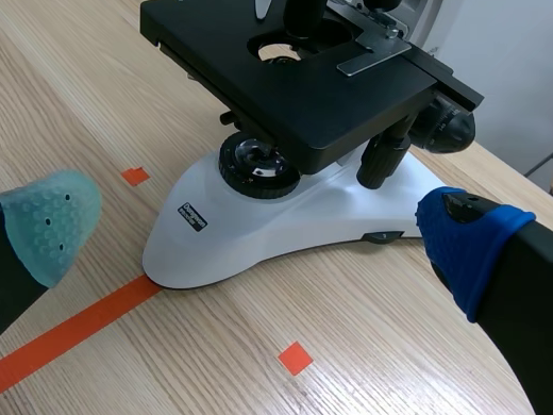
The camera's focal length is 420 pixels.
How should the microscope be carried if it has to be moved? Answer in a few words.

Upright, by its arm and base.

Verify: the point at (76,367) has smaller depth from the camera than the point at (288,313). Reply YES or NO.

YES

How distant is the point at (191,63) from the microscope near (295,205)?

roughly 14.0 cm

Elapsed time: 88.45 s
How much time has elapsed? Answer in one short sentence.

The elapsed time is 88.45 s.

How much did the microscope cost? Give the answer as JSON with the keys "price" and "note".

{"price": null, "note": "The price can't be told from the photo."}

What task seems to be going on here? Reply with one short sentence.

A gripper seems to be reaching around a microscope on a table, perhaps to handle or adjust it.

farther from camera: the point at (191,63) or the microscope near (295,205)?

the microscope near (295,205)

